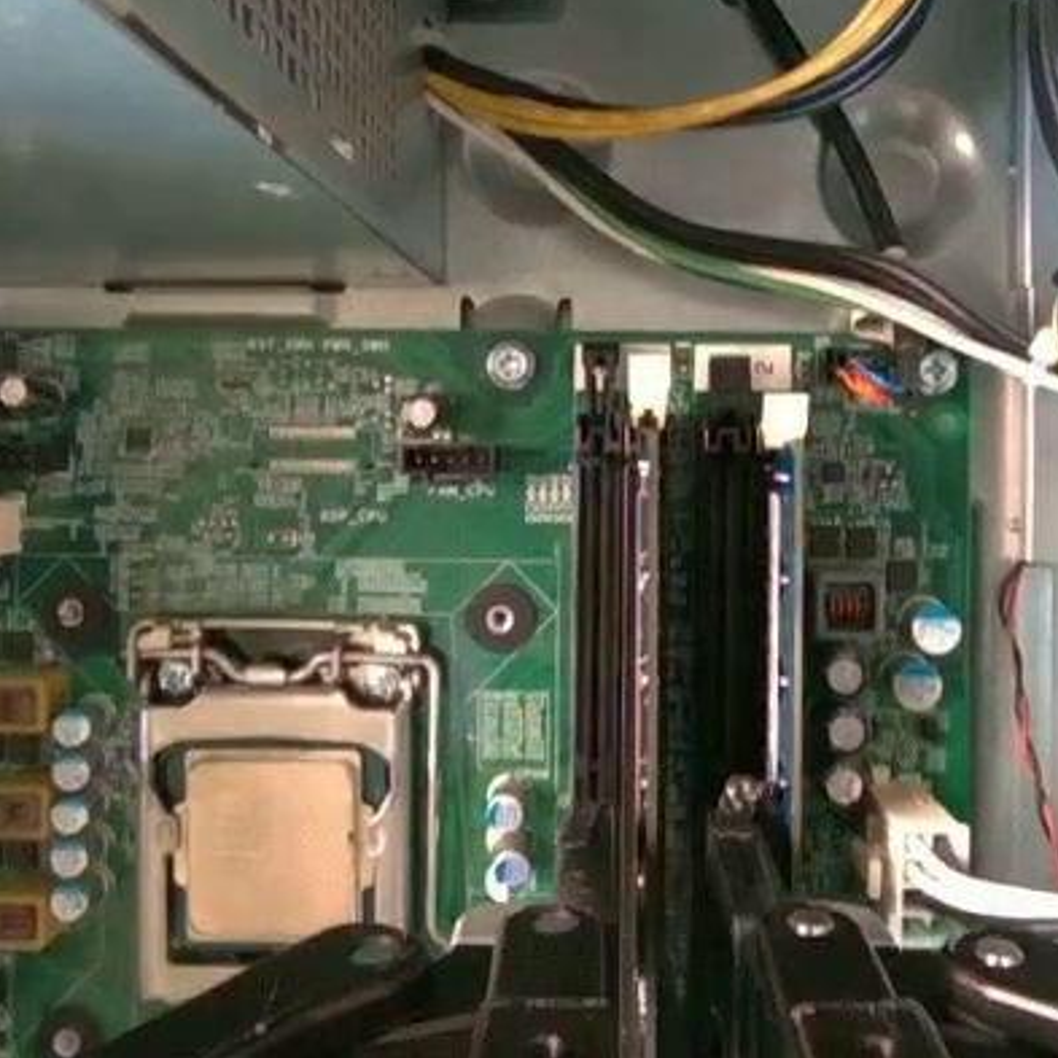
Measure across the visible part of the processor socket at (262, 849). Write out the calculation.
Actual span: about 3.1 cm
Opposite edges: (181, 849), (364, 849)
Span in pixels = 364 - 181 = 183 px
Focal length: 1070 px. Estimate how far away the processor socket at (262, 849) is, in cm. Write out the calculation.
Depth = focal length * actual span / span in pixels = 1070 * 3.1 / 183 = 18.1 cm
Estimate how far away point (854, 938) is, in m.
0.11
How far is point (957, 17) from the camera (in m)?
0.20
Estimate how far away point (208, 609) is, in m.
0.19
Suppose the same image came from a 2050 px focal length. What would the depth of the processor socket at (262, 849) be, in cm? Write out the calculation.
Depth = focal length * actual span / span in pixels = 2050 * 3.1 / 183 = 34.7 cm
